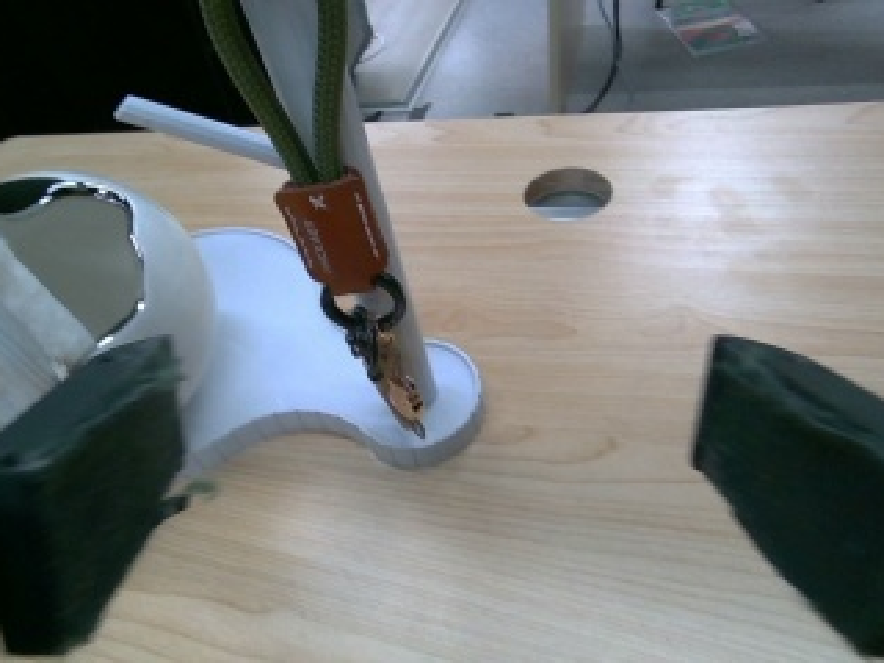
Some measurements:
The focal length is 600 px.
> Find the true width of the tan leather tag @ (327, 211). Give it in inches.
Somewhere near 0.9 inches.
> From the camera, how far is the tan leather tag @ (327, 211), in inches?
The tan leather tag @ (327, 211) sits about 6.5 inches away.
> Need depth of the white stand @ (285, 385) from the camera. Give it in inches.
It's roughly 11.2 inches from the lens.
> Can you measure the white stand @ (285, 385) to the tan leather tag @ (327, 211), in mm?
138 millimetres
